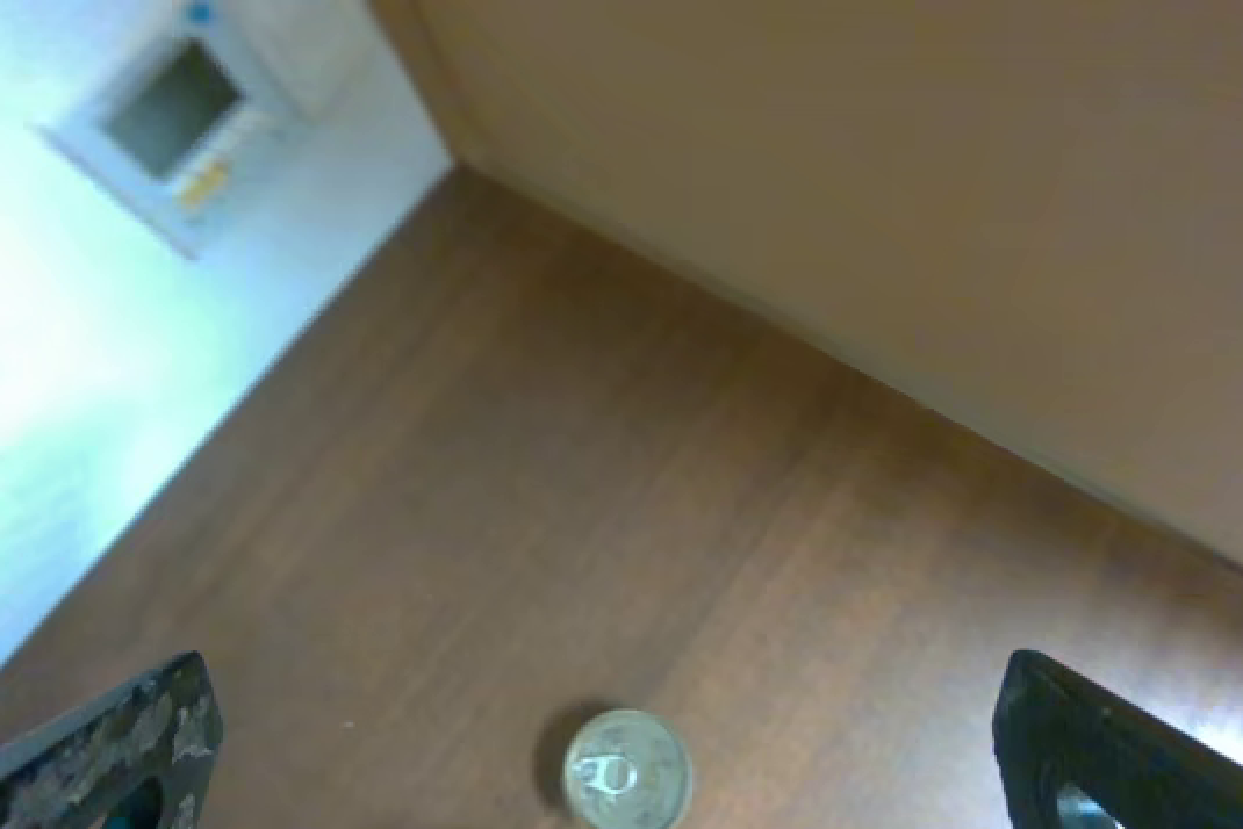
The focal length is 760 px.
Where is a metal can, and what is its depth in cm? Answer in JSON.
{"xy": [626, 767], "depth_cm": 45.2}
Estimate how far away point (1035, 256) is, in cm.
37.2
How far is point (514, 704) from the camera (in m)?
0.506
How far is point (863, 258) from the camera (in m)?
0.457
